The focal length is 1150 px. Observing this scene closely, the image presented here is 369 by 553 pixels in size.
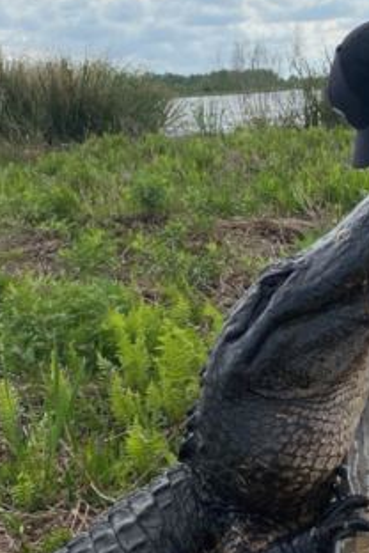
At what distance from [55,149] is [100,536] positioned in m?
11.2

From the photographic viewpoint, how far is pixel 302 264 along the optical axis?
3.11m

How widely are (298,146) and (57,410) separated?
7533mm

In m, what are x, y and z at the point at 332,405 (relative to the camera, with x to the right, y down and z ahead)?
(0.39, 0.34, 3.05)

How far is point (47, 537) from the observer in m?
3.68

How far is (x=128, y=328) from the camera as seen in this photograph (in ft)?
17.2

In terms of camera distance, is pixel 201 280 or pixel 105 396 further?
pixel 201 280

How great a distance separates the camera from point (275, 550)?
2787mm

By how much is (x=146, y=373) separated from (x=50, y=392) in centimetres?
42

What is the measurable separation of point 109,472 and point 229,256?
3308 mm

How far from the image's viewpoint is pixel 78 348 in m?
5.28

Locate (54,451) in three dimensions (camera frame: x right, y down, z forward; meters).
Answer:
(-0.47, 0.63, 4.18)

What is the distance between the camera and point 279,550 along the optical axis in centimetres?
279

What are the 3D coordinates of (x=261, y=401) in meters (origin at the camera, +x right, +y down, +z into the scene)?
(0.20, 0.33, 3.03)

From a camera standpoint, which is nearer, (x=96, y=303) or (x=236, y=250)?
(x=96, y=303)

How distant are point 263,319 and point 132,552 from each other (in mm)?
693

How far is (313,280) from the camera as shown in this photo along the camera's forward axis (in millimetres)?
3041

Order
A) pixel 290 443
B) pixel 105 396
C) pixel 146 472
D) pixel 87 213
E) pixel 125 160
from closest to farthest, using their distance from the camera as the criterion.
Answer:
1. pixel 290 443
2. pixel 146 472
3. pixel 105 396
4. pixel 87 213
5. pixel 125 160

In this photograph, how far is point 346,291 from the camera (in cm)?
303

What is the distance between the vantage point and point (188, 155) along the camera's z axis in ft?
37.3

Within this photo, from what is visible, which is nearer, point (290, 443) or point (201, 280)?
point (290, 443)

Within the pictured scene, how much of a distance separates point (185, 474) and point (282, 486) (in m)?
0.28

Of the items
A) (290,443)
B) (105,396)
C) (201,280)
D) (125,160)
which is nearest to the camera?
(290,443)
